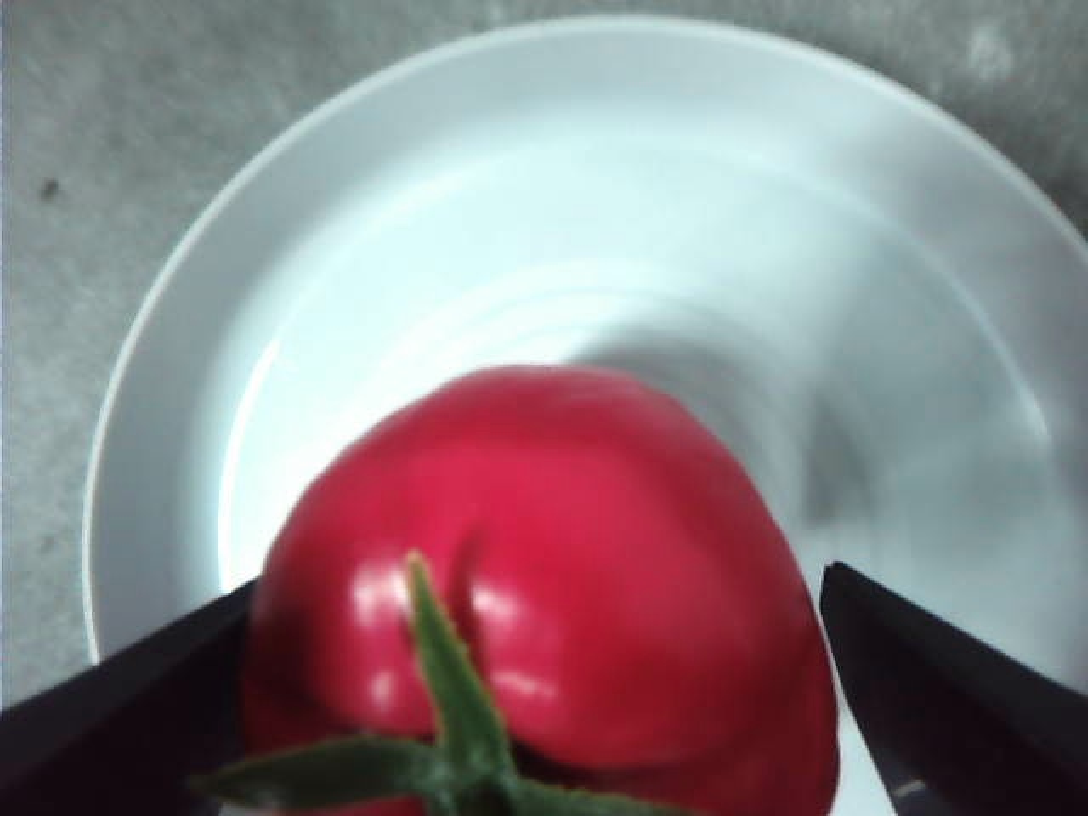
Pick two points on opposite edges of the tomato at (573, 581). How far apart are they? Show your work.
Real span: about 6.4 cm
Opposite edges: (276, 542), (812, 614)
Span in the image = sqrt((812 - 276)^2 + (614 - 542)^2) = 541 px
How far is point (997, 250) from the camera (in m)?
0.12
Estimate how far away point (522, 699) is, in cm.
7.4
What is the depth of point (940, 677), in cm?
8.9
